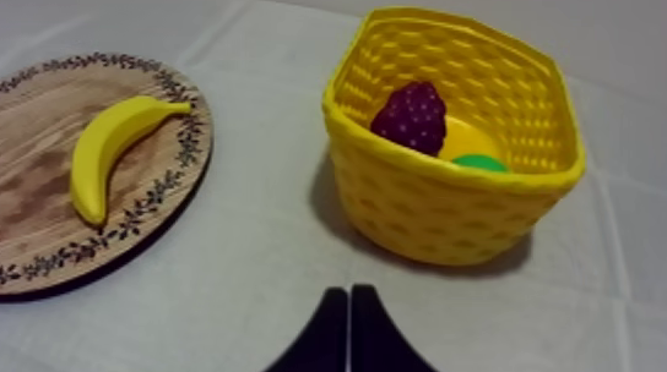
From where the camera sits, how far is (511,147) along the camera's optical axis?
1.353 feet

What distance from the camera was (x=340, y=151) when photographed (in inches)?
11.34

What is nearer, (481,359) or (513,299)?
(481,359)

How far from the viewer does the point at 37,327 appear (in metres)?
0.255

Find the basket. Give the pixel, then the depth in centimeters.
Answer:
(457,207), 27.1 centimeters

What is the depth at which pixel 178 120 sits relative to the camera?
39.8 centimetres

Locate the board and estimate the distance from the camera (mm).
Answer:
[5,207], 314 mm

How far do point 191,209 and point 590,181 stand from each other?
1.215 feet

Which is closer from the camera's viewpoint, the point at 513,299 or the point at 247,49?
the point at 513,299

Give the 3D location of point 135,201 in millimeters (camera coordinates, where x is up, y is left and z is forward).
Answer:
(-11, 145, 328)

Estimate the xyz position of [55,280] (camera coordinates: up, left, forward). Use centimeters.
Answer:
(-6.0, 18.2, 26.8)

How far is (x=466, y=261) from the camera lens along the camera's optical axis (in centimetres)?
31.8

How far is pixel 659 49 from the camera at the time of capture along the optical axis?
533 mm

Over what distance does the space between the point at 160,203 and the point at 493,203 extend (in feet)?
0.740

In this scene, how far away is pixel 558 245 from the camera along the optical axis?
35.9 centimetres

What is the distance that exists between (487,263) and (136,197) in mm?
264

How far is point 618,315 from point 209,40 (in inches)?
19.66

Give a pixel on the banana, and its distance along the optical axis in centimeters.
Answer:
(114, 146), 34.9 centimeters

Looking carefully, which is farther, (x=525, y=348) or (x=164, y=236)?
(x=164, y=236)

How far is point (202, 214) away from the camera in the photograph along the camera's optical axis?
0.341 metres
